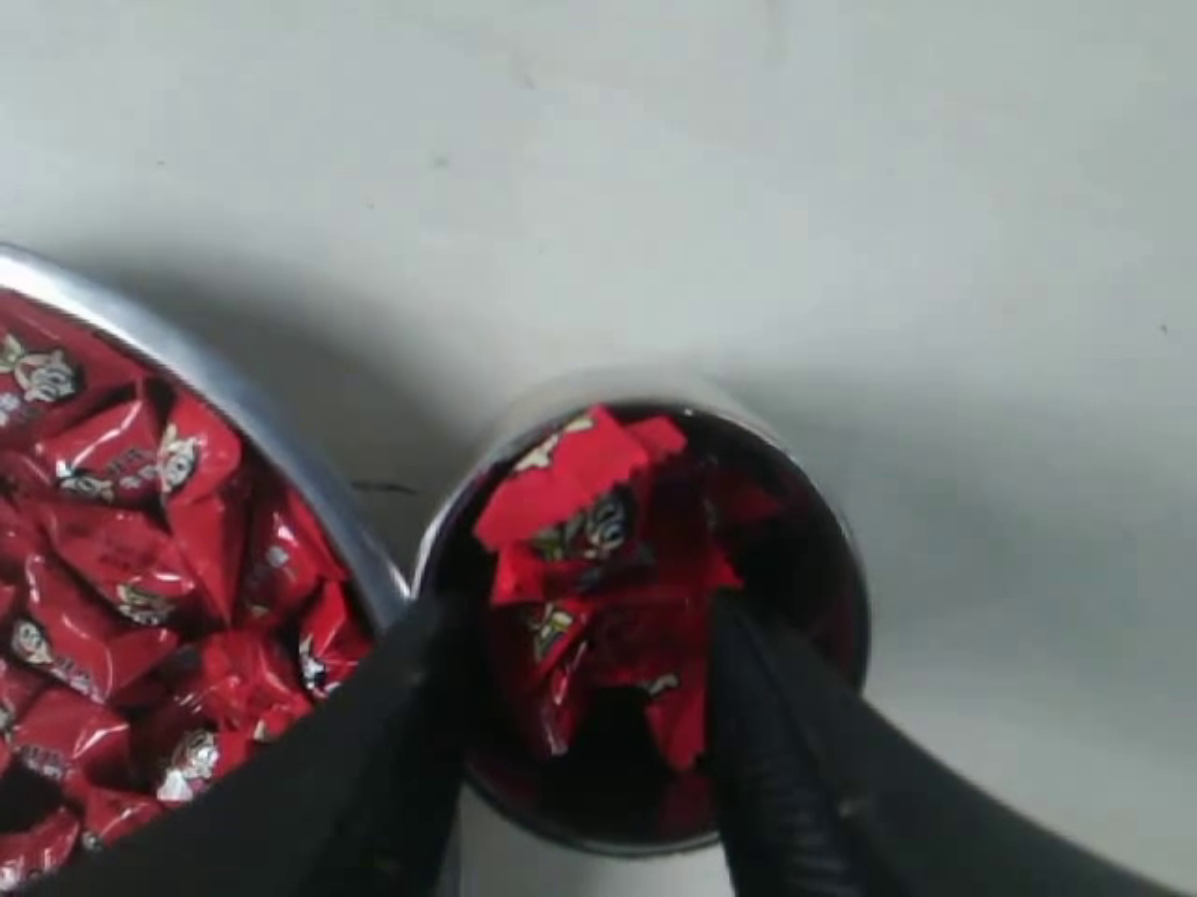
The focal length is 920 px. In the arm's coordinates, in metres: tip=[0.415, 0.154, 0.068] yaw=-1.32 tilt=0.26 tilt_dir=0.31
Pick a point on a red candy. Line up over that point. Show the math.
Red candy: pixel (60, 634)
Spot straight below the gripper: (591, 605)
Offset right in the picture ≈ -0.108 m
Offset up in the picture ≈ -0.024 m
Picture right, in the arm's axes = (cos(yaw), sin(yaw)) = (cos(-1.32), sin(-1.32)) = (0.248, -0.969)
Picture up, in the arm's axes = (-sin(yaw), cos(yaw)) = (0.969, 0.248)
Move = offset right × picture right + offset up × picture up = -0.108 × (0.248, -0.969) + (-0.024) × (0.969, 0.248) = (-0.050, 0.099) m
Target = tip + move = (0.415, 0.154) + (-0.050, 0.099) = (0.365, 0.253) m
Length of the move = √((-0.050)² + 0.099²) = 0.111 m
Lined up before the move (within 0.02 m)? 0.111 ≥ 0.02, so no
